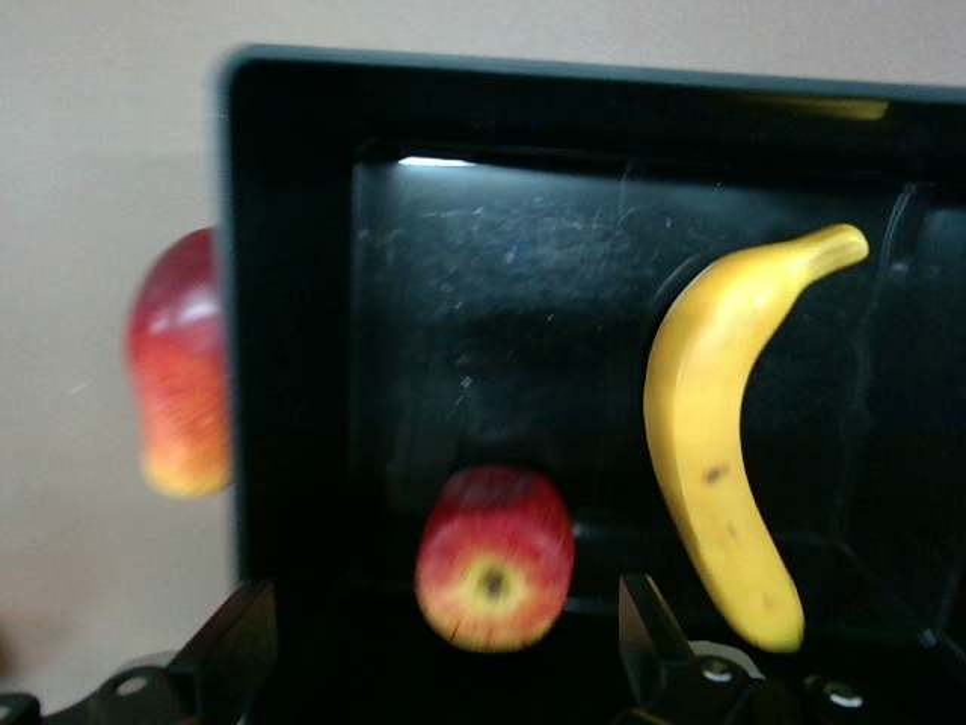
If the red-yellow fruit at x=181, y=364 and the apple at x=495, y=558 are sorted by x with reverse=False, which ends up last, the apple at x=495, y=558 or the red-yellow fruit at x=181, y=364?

the apple

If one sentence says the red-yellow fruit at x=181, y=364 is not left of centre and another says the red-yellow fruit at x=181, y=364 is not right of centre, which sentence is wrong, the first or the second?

the first

